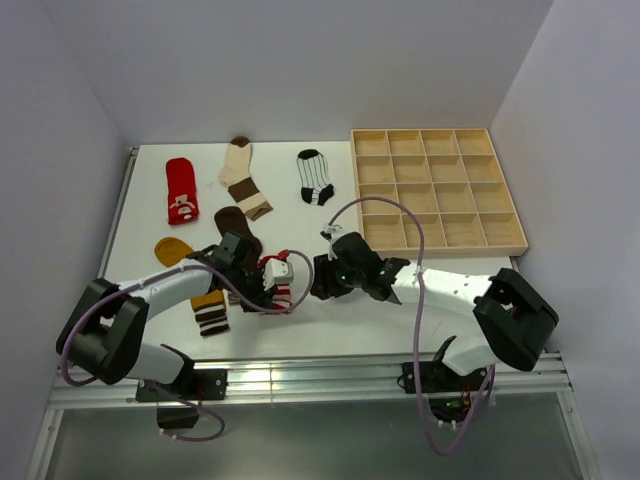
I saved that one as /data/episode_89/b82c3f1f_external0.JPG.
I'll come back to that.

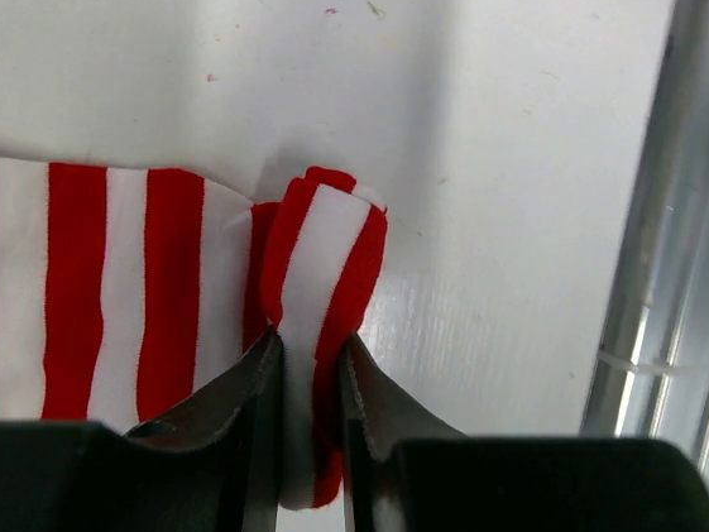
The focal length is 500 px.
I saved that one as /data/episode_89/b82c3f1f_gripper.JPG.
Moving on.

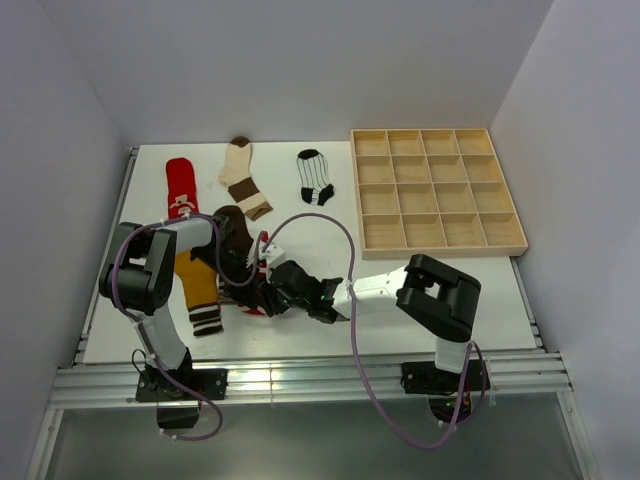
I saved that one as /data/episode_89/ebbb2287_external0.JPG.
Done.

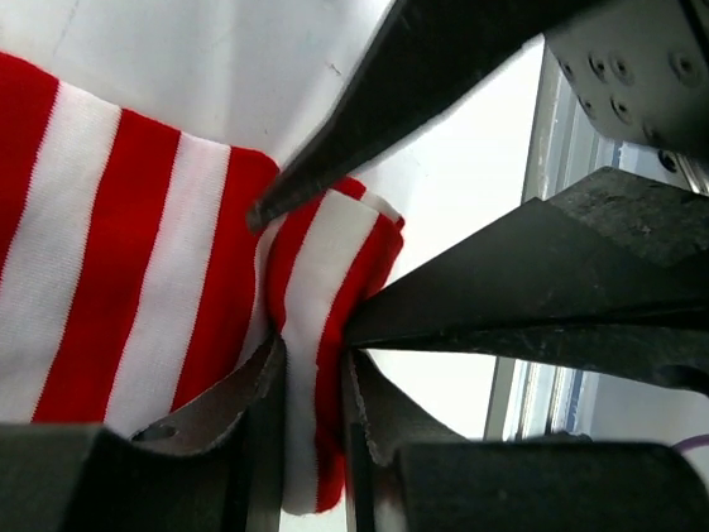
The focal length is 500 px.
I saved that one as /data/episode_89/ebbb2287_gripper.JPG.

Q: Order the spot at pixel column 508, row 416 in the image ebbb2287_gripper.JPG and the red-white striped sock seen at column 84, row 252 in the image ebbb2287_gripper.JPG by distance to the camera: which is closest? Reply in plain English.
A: Between the red-white striped sock seen at column 84, row 252 in the image ebbb2287_gripper.JPG and the spot at pixel column 508, row 416 in the image ebbb2287_gripper.JPG, the nearer to the camera turns out to be the red-white striped sock seen at column 84, row 252 in the image ebbb2287_gripper.JPG.
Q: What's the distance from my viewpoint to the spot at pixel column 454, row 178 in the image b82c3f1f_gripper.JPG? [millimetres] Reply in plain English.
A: The spot at pixel column 454, row 178 in the image b82c3f1f_gripper.JPG is at a depth of 171 millimeters.
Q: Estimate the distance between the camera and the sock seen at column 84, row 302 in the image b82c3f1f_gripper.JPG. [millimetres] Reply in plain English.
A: The depth of the sock seen at column 84, row 302 in the image b82c3f1f_gripper.JPG is 138 millimeters.
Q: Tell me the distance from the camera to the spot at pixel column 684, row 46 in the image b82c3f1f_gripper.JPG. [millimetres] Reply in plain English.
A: Looking through the camera, the spot at pixel column 684, row 46 in the image b82c3f1f_gripper.JPG is about 187 millimeters away.
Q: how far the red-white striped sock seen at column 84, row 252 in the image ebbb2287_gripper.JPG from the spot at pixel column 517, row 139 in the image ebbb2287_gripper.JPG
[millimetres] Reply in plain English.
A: The real-world distance between the red-white striped sock seen at column 84, row 252 in the image ebbb2287_gripper.JPG and the spot at pixel column 517, row 139 in the image ebbb2287_gripper.JPG is approximately 186 millimeters.
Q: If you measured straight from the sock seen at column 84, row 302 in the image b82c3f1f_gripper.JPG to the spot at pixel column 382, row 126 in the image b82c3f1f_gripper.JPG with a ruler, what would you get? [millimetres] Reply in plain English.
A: The vector from the sock seen at column 84, row 302 in the image b82c3f1f_gripper.JPG to the spot at pixel column 382, row 126 in the image b82c3f1f_gripper.JPG has a length of 106 millimeters.
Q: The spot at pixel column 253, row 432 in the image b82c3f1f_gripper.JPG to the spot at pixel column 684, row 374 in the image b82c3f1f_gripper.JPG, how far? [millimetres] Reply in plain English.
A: A string stretched from the spot at pixel column 253, row 432 in the image b82c3f1f_gripper.JPG to the spot at pixel column 684, row 374 in the image b82c3f1f_gripper.JPG would measure 200 millimeters.
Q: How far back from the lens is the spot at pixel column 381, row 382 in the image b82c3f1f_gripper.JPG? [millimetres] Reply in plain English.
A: The depth at the spot at pixel column 381, row 382 in the image b82c3f1f_gripper.JPG is 99 millimeters.
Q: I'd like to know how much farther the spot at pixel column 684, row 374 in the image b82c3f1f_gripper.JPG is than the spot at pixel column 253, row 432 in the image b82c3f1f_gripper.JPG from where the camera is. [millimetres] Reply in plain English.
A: The distance from the camera to the spot at pixel column 684, row 374 in the image b82c3f1f_gripper.JPG exceeds that to the spot at pixel column 253, row 432 in the image b82c3f1f_gripper.JPG by 131 millimeters.
